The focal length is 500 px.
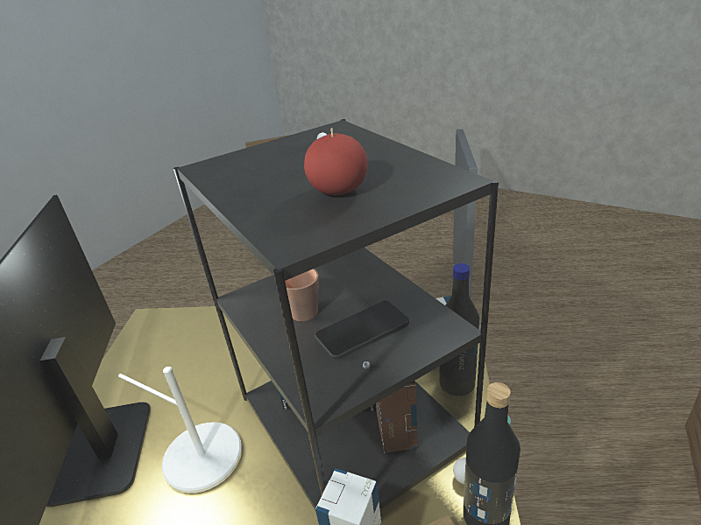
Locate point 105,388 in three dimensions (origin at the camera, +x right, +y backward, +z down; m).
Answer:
(-0.571, -1.167, 0.295)

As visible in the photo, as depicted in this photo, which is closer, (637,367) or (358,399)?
(358,399)

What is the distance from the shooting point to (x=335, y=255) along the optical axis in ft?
1.841

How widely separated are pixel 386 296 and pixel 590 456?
4.651 feet

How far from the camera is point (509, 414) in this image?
204.3 cm

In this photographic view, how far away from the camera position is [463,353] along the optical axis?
0.988 meters

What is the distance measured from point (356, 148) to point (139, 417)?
0.797 meters

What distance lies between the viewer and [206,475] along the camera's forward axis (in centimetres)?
93.5

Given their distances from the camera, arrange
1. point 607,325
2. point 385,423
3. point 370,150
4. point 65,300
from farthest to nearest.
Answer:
point 607,325 → point 65,300 → point 385,423 → point 370,150

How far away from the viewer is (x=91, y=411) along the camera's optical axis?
3.094ft

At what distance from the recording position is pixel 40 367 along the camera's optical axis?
84.6cm

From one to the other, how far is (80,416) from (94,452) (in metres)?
0.130

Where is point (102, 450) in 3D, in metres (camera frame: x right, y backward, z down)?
(-0.485, -0.981, 0.368)

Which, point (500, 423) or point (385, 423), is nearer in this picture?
point (500, 423)

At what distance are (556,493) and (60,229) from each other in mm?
1736

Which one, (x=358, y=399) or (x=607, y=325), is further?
(x=607, y=325)

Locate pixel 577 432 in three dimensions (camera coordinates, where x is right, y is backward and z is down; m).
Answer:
(0.879, -1.943, 0.661)

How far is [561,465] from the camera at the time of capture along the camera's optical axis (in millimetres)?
1835

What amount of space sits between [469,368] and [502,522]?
0.298 metres

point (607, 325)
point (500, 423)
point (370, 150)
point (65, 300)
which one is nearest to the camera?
point (500, 423)

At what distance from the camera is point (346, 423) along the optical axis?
1.001 m

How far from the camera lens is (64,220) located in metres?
1.013
